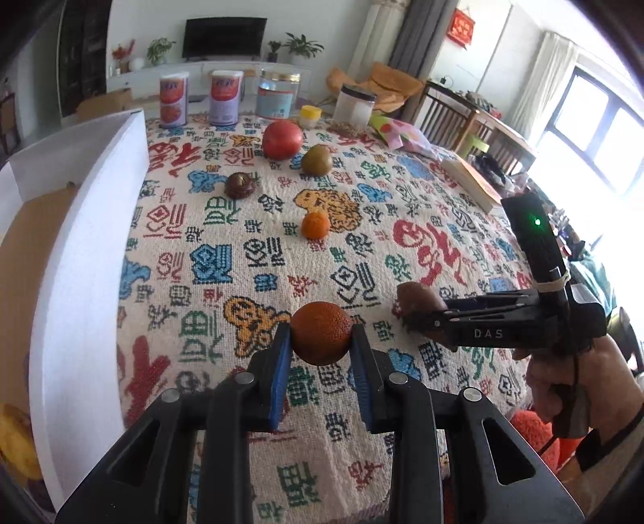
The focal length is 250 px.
Query: Where in the image do you see a dark orange fruit, and how far from the camera (in centimetres)?
Result: (321,333), 11 centimeters
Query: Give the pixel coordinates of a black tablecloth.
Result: not visible
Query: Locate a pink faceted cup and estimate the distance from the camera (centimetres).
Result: not visible
Query: Distance of the small yellow-lidded pot at (310,116) relative to point (401,391)? A rough figure will do.
Result: ~56 centimeters
Query: Locate a pink bag with one point.
Result: (403,135)
